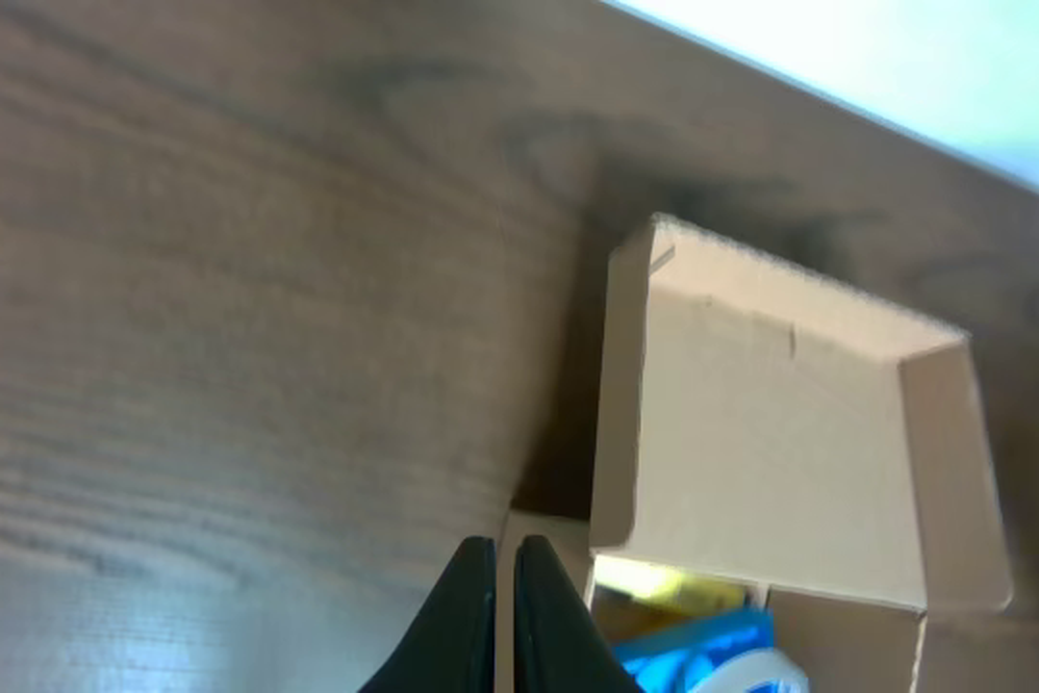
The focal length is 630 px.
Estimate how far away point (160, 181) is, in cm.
28.7
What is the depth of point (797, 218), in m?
0.41
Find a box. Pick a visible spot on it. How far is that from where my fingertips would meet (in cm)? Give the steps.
Where the fingertips would meet: pixel (494, 568), depth ≈ 9.5 cm
Box: pixel (793, 470), depth ≈ 29.8 cm
Ahead = object depth − fingertip depth = 29.8 − 9.5 = 20.3 cm
Right of the fingertips ≈ 14.1 cm
Down from the fingertips ≈ 2.5 cm
Total distance = √(ahead² + right² + down²) = √(20.3² + 14.1² + 2.5²) = 24.8 cm
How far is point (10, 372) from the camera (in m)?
0.27
